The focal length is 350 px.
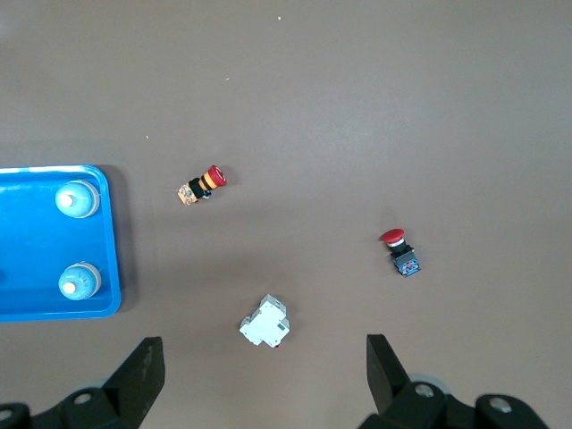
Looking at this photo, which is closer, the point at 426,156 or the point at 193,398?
the point at 426,156

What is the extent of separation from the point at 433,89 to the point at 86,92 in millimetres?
581

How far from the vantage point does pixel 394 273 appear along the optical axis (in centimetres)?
61.6

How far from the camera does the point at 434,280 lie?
618 mm

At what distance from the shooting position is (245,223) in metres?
0.603

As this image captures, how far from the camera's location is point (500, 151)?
0.587m

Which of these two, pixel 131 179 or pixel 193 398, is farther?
pixel 193 398

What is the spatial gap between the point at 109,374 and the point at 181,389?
0.138 meters

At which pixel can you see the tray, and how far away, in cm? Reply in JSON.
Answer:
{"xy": [35, 240], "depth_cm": 60.7}

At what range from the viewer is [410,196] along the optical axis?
59.7 centimetres

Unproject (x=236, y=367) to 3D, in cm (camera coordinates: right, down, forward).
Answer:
(-9.6, 28.2, 64.0)

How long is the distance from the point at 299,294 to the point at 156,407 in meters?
0.352

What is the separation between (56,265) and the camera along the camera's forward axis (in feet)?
2.011

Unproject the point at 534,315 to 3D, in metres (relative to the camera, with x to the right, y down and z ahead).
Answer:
(0.450, 0.182, 0.627)

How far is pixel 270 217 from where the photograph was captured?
60.2cm

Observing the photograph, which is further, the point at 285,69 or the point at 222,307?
the point at 222,307

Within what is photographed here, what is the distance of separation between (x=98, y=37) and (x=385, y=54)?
1.546 feet

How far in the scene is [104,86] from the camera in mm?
571
